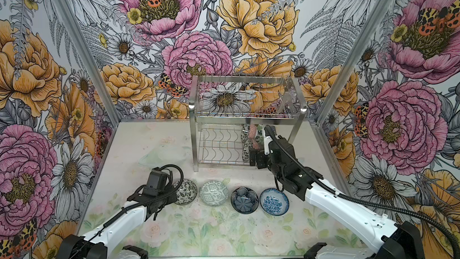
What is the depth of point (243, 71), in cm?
103.3
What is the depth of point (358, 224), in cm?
45.9
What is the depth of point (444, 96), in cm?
61.8
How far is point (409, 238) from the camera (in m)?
0.414
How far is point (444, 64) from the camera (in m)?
0.615
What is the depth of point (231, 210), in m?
0.896
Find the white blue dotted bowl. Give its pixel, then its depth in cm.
(274, 202), 91.0 cm
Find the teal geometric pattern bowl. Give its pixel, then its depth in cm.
(213, 193), 93.2 cm
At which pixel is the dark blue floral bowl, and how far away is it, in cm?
(244, 200), 91.1 cm
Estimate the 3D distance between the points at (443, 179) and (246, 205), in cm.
61.7
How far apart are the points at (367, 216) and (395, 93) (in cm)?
56.9
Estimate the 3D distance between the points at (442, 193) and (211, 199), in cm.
74.3
